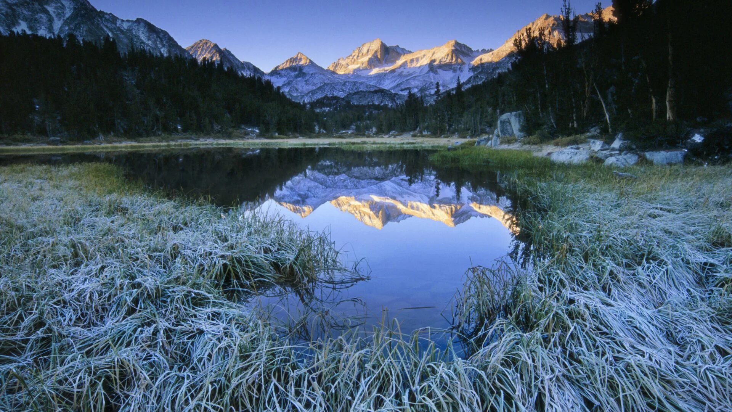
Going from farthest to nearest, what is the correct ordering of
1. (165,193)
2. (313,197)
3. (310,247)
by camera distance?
(313,197)
(165,193)
(310,247)

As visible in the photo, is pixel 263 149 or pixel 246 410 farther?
pixel 263 149

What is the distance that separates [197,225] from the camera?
24.1 feet

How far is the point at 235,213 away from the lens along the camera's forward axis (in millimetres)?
7918

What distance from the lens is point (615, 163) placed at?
48.8ft

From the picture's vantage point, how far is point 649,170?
462 inches

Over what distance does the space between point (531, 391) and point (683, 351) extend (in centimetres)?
167

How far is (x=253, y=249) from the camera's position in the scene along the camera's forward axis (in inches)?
229

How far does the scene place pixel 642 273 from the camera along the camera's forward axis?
4.39m

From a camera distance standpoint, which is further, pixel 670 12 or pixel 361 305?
pixel 670 12

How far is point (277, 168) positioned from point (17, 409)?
22539 mm

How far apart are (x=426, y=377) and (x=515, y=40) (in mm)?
41056

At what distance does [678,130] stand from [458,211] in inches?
441

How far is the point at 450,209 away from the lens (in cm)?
1155

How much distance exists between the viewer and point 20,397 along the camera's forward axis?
260 centimetres

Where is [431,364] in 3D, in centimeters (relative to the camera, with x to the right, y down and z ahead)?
(55, 134, 296)

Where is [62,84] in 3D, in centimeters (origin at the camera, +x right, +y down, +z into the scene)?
(-6040, -2423, 6975)

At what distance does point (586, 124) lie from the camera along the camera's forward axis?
82.0 ft

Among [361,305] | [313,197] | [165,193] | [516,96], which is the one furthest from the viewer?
[516,96]

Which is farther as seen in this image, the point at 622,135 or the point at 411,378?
the point at 622,135

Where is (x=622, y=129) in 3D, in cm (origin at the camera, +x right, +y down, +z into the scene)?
(1279, -384, 1752)

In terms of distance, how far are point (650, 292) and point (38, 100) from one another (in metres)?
87.9

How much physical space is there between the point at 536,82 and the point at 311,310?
33733mm
